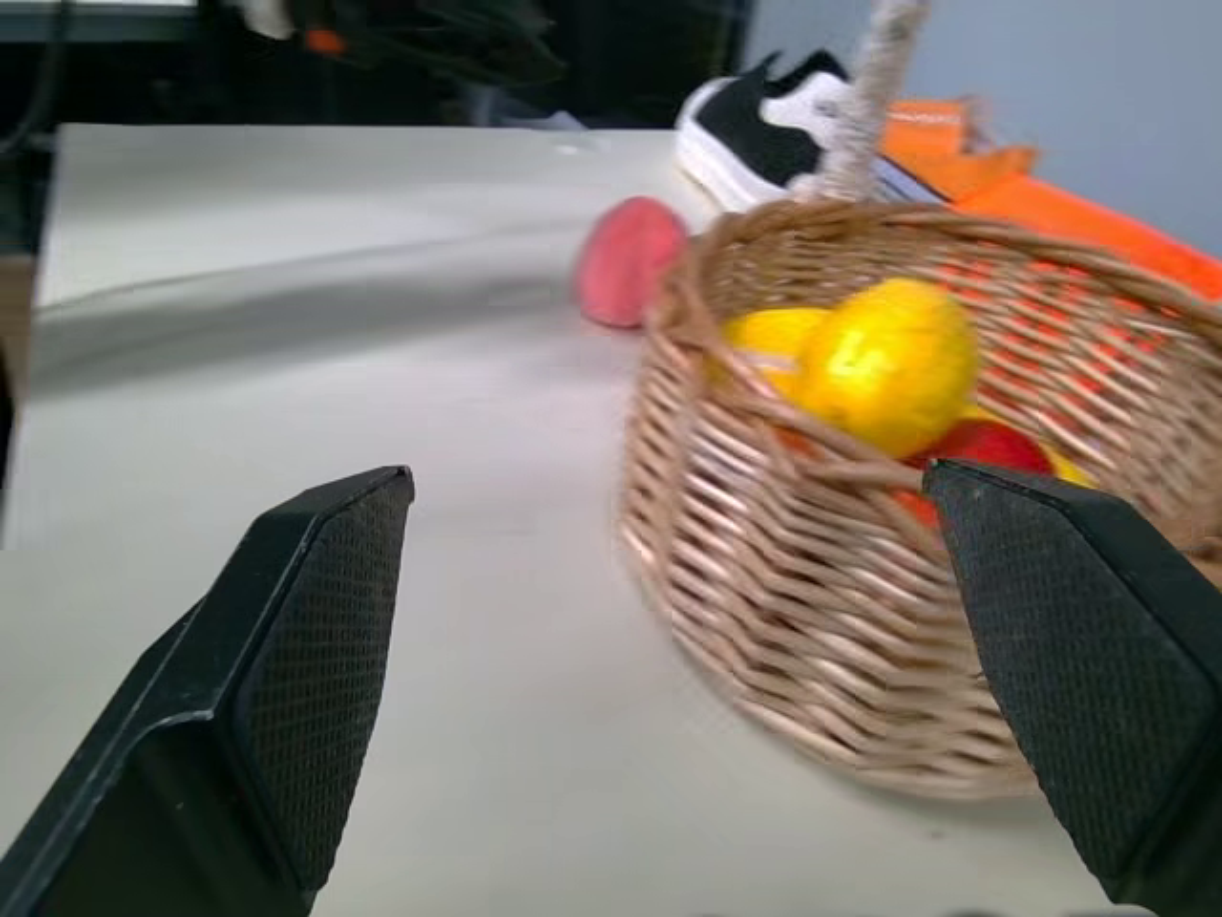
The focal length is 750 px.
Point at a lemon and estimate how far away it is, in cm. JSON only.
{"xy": [888, 363], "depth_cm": 22.0}
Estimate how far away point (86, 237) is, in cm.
41.6
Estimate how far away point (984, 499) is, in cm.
8.9
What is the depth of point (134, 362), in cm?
32.6
